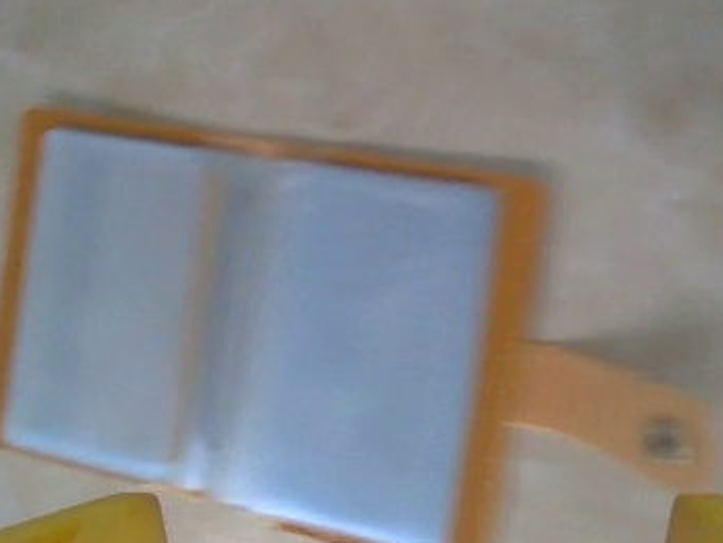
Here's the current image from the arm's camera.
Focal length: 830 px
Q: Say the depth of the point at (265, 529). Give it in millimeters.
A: Around 237 millimeters.
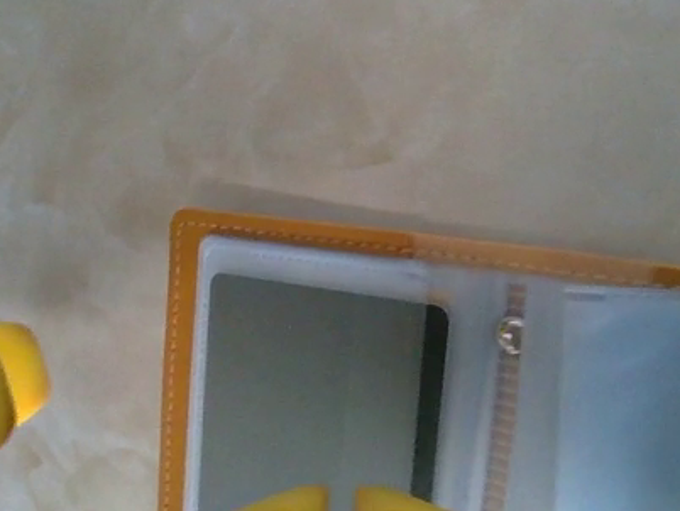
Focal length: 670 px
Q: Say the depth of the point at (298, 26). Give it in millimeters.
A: Around 146 millimeters.
